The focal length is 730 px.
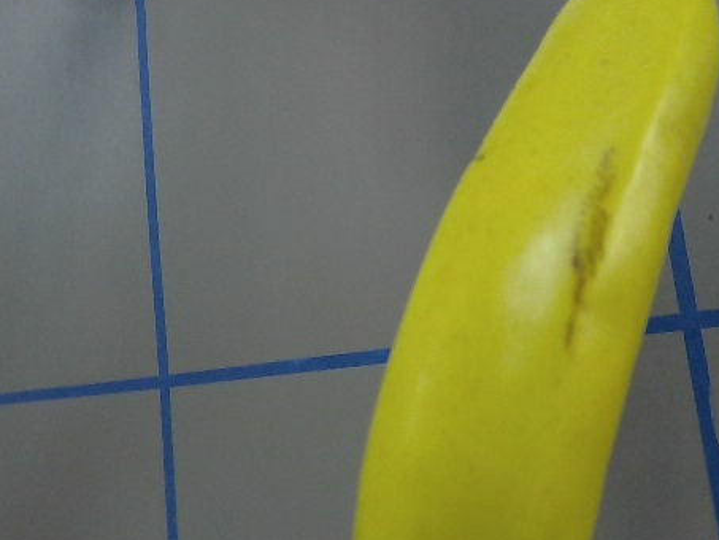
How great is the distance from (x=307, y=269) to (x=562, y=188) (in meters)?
0.423

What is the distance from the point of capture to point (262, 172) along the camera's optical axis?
1.855 feet

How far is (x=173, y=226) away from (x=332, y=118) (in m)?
0.164

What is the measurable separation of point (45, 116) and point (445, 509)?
66.3 centimetres

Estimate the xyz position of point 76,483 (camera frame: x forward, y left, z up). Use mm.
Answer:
(633, 235, -177)

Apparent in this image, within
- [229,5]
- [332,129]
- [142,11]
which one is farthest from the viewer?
[142,11]

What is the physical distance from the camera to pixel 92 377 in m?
0.633

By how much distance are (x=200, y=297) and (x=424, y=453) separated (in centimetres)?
48.4

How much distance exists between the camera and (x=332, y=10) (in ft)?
1.785

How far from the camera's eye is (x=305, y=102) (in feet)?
1.806

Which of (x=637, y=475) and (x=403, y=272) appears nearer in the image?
(x=637, y=475)

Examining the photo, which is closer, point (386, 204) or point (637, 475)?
point (637, 475)

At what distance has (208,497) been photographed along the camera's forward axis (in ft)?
1.868

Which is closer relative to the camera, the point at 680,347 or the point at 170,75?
the point at 680,347

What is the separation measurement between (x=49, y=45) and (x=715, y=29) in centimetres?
66.7

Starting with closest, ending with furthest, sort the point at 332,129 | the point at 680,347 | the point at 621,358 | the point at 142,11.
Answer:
the point at 621,358
the point at 680,347
the point at 332,129
the point at 142,11

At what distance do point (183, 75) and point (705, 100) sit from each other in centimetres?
53.1

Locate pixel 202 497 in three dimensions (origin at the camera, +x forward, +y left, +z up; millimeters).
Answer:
(572, 119, -172)

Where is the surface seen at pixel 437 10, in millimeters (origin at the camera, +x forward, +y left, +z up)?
(505, -55, 183)

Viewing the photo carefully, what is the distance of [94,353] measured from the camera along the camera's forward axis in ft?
2.078

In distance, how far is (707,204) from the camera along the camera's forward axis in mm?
418

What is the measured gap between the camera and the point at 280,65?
56.3 cm

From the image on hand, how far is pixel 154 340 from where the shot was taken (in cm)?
60.4
